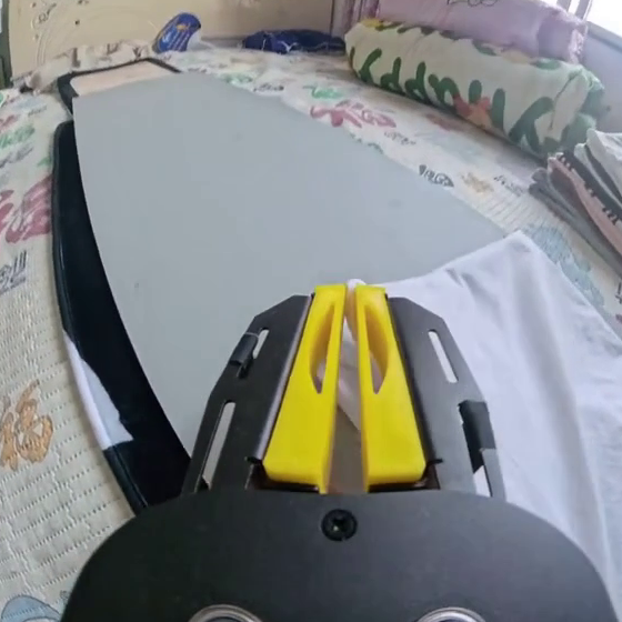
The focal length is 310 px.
front-most of pixel (288, 22), pixel (174, 103): pixel (174, 103)
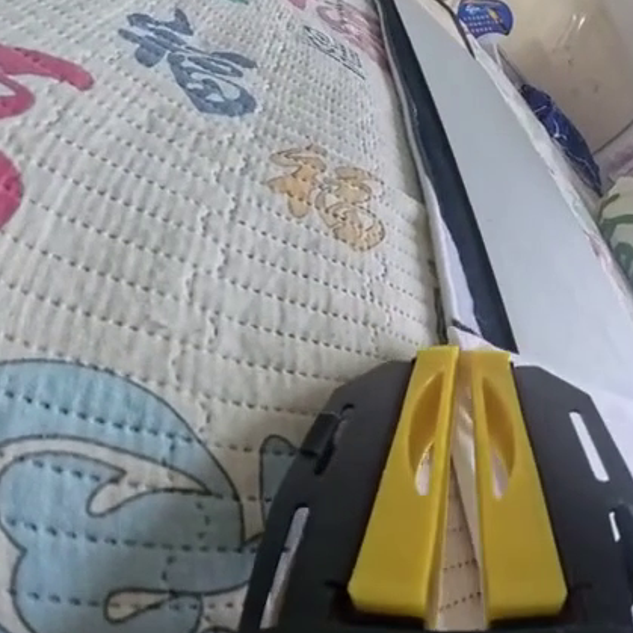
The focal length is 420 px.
front-most of pixel (160, 189), pixel (611, 308): pixel (160, 189)
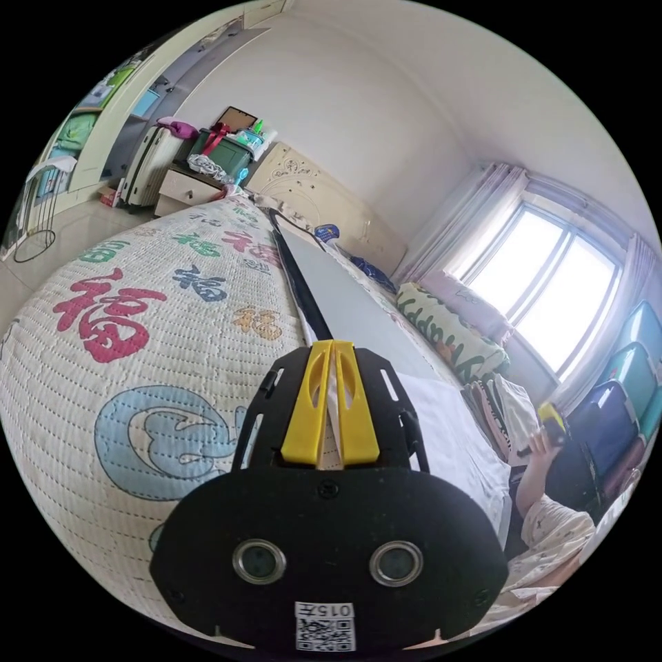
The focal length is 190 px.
front-most of pixel (493, 276), pixel (284, 474): pixel (284, 474)
